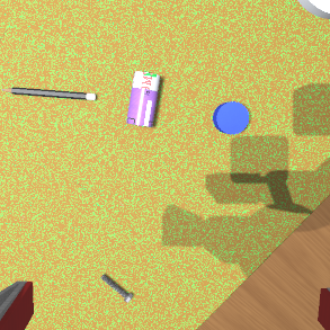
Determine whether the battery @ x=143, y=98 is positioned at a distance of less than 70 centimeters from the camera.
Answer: Yes
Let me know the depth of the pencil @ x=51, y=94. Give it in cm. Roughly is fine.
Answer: About 39 centimeters
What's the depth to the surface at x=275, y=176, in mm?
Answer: About 421 millimeters
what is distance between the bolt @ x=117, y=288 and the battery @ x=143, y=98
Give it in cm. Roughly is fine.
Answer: About 20 centimeters
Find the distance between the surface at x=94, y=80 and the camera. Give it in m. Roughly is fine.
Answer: About 0.40 meters
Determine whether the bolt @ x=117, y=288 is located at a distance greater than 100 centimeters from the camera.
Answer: No
